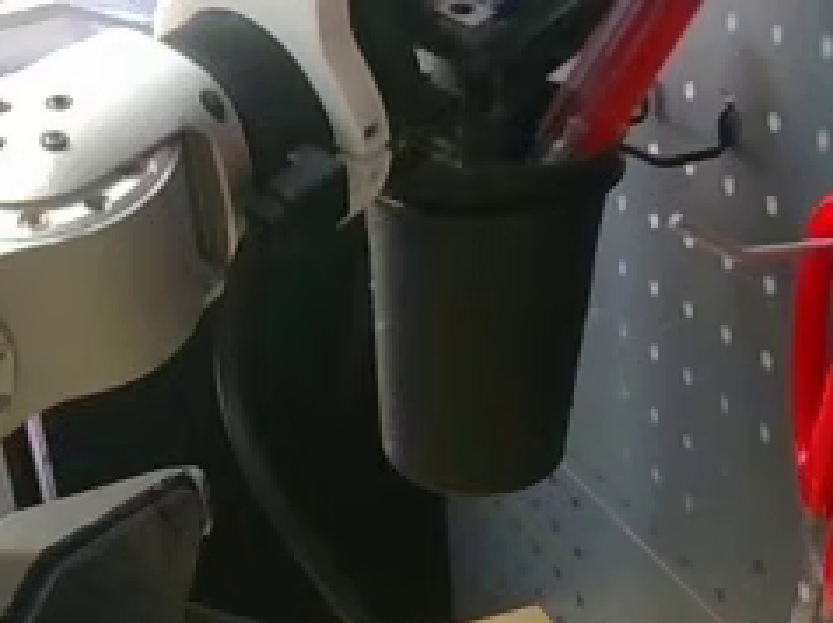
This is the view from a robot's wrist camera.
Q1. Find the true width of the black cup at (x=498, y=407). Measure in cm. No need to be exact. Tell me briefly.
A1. For the black cup at (x=498, y=407), the width is 6 cm.

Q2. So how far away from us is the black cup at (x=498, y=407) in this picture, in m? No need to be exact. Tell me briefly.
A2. The distance between the lens and the black cup at (x=498, y=407) is 0.41 m.

